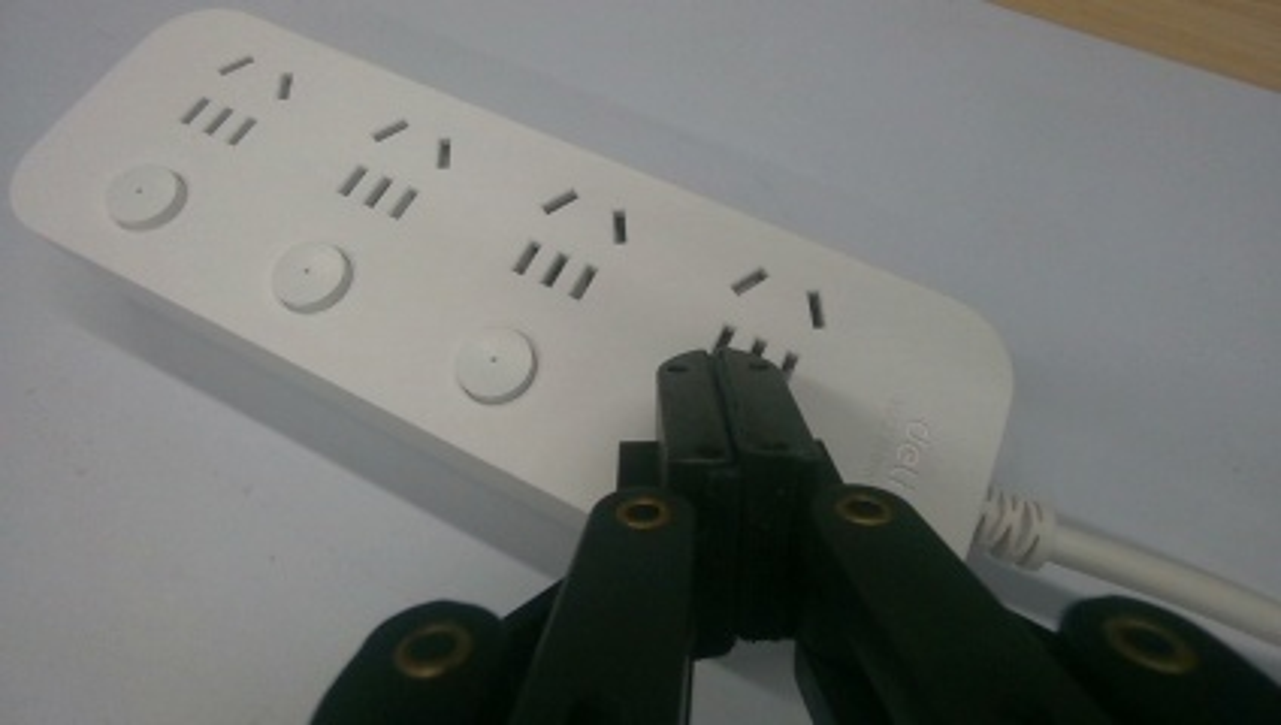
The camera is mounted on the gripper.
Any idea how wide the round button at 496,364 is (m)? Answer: 0.014
